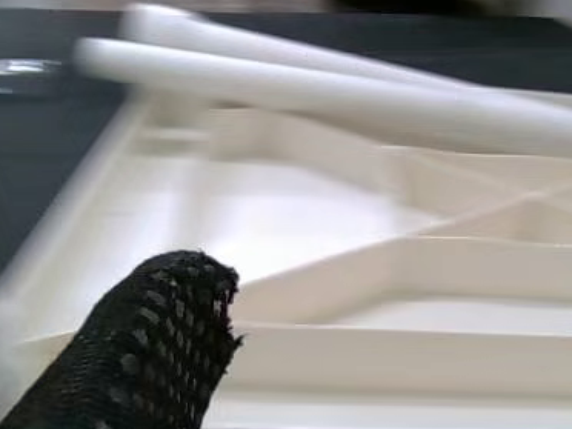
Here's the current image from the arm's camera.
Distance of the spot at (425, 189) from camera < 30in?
yes
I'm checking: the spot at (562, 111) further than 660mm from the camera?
no
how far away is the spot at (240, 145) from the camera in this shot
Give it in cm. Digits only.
36.7
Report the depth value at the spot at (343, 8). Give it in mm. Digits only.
886
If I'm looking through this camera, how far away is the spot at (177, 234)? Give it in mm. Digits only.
275
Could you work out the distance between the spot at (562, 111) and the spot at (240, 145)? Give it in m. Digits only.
0.190
